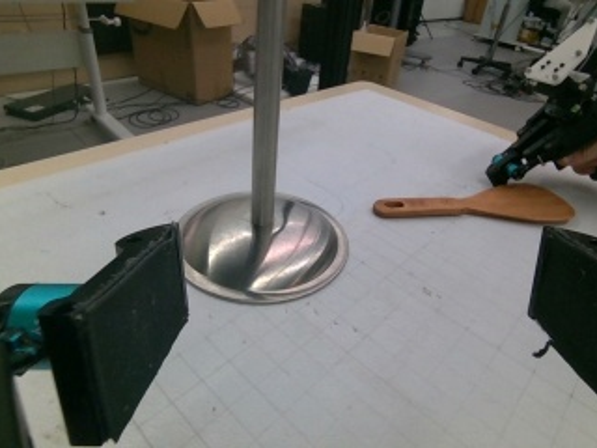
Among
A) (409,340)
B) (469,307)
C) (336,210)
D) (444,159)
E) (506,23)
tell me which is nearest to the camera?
(409,340)

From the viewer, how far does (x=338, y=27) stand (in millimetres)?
1600

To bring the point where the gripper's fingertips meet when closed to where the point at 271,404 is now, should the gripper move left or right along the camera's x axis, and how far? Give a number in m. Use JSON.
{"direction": "left", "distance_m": 0.030}

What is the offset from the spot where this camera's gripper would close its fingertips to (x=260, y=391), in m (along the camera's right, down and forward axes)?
(-0.037, 0.090, 0.124)

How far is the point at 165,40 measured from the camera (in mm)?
2175

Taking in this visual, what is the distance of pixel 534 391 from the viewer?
9.77 inches

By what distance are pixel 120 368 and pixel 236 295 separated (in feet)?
0.749

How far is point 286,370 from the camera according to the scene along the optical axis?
0.818ft

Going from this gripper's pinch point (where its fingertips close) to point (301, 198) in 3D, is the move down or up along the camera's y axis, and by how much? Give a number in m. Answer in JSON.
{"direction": "up", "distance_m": 0.032}

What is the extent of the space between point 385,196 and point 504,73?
3.646 m

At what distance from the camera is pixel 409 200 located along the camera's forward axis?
1.342 ft

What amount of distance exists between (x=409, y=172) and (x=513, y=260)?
0.548 feet

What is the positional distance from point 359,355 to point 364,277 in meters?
0.076

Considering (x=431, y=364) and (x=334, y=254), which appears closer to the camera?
(x=431, y=364)

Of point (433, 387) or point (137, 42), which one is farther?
point (137, 42)

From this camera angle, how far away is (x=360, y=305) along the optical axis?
298 millimetres

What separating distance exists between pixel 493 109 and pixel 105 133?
2433mm

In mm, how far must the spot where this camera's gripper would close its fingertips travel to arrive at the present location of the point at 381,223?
281

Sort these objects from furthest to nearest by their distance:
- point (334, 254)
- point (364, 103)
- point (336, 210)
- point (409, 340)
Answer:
point (364, 103)
point (336, 210)
point (334, 254)
point (409, 340)

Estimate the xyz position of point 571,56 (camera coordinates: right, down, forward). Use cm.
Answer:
(27.2, -16.6, 38.7)

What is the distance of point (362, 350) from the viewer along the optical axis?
0.872 feet

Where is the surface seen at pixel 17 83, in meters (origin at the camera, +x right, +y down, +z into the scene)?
(-1.447, -0.727, 2.146)

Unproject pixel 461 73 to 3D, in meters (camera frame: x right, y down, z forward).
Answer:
(1.421, -1.306, 3.446)

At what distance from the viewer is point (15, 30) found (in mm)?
1906

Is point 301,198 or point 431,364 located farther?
point 301,198

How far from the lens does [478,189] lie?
46.0cm

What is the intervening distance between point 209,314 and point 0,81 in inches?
96.61
